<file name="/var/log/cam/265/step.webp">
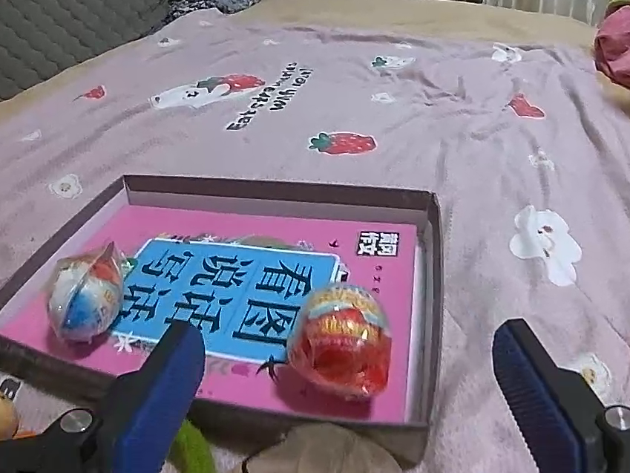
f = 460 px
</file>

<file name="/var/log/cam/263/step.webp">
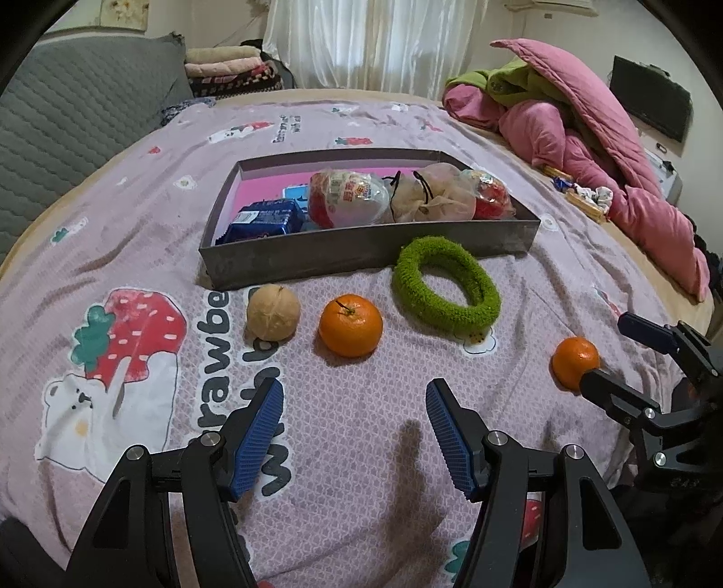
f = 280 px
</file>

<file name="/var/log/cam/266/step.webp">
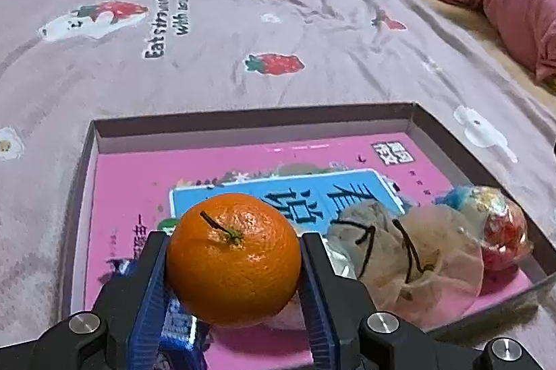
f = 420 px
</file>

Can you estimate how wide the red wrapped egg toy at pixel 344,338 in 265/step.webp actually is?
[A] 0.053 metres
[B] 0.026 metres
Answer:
A
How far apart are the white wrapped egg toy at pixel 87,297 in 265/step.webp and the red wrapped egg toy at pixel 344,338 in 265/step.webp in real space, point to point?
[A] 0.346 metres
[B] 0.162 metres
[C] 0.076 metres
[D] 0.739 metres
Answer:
B
